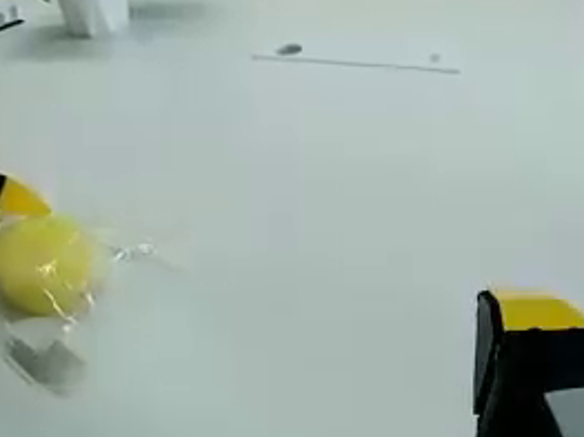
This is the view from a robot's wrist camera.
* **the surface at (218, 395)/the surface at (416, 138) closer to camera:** The surface at (218, 395).
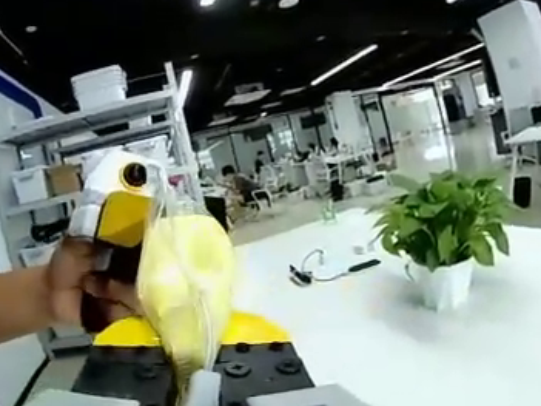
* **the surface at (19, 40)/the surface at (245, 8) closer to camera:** The surface at (19, 40).
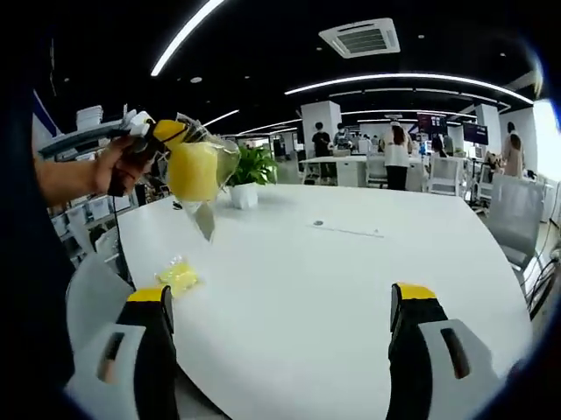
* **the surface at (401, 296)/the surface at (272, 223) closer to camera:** The surface at (401, 296).
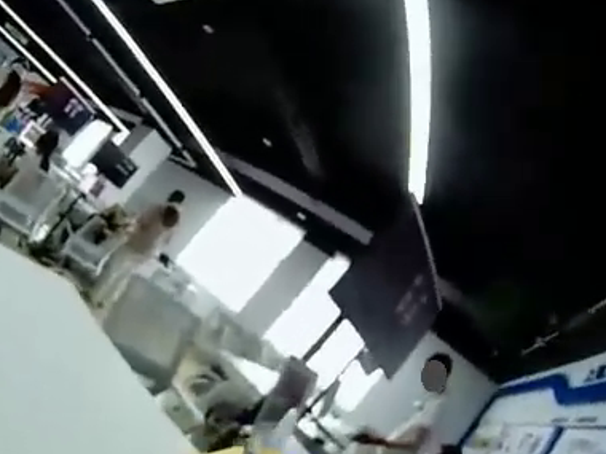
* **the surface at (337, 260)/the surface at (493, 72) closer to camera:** The surface at (493, 72).
